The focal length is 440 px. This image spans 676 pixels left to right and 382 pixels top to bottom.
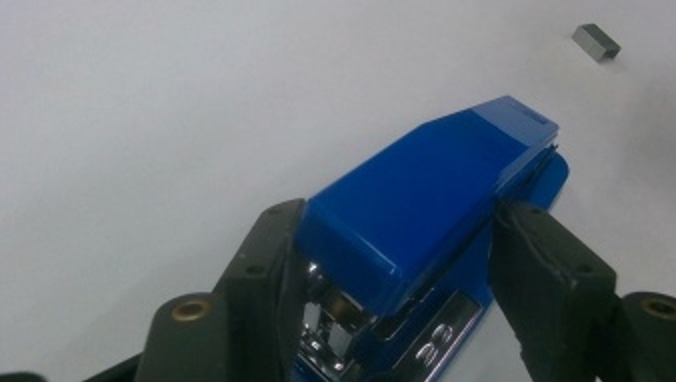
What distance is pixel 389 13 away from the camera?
0.799ft

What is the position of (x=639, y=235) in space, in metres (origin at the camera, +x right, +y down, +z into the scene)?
(0.122, 0.018, 0.169)

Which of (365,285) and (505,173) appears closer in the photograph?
(365,285)

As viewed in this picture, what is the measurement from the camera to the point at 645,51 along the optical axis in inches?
9.85

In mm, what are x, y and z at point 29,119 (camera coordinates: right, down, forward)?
(-119, -28, 173)

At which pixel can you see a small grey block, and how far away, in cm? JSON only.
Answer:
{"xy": [595, 43], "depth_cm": 23.7}

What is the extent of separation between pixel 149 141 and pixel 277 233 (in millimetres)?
111

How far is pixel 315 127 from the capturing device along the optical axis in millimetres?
186

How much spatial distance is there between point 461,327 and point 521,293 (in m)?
0.049

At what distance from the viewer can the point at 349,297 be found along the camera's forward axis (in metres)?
0.079

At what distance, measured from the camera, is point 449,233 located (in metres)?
0.080

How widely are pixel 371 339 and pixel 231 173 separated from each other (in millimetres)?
87

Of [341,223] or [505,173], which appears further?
[505,173]

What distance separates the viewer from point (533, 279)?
0.075 meters

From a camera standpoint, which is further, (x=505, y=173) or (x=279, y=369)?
(x=505, y=173)

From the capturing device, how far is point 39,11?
21.2 centimetres

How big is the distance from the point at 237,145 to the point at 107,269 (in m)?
0.065

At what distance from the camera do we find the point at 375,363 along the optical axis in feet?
0.370
